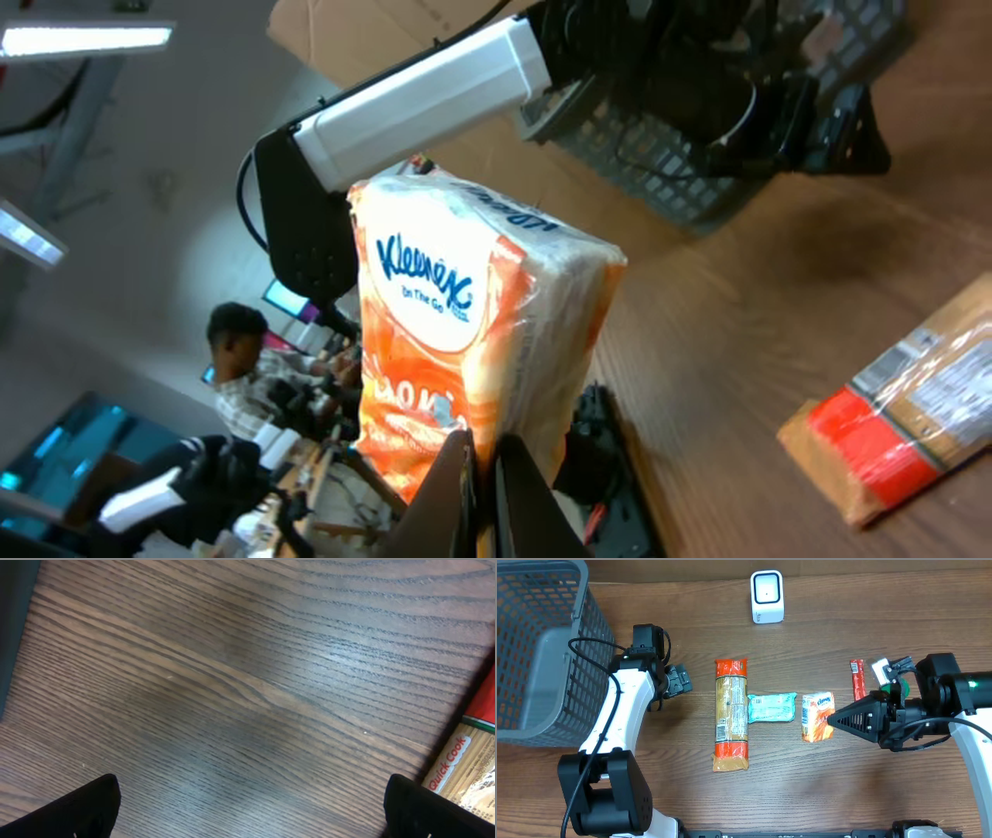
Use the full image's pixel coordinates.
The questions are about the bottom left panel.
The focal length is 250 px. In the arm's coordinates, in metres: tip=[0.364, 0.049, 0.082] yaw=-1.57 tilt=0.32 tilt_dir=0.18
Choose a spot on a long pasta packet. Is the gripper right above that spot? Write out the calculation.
Long pasta packet: pixel (464, 768)
Spot straight below the gripper: (255, 729)
Offset right in the picture: about 0.131 m
Offset up in the picture: about -0.016 m
Picture right, in the arm's axes = (cos(yaw), sin(yaw)) = (cos(-1.57), sin(-1.57)) = (0.001, -1.000)
Picture up, in the arm's axes = (-sin(yaw), cos(yaw)) = (1.000, 0.001)
Move = offset right * picture right + offset up * picture up = 0.131 * (0.001, -1.000) + (-0.016) * (1.000, 0.001) = (-0.016, -0.131) m
Target = tip + move = (0.364, 0.049) + (-0.016, -0.131) = (0.348, -0.082) m
Length of the move = sqrt((-0.016)^2 + (-0.131)^2) = 0.132 m
Lined up (within 0.02 m)? 0.132 >= 0.02, so no
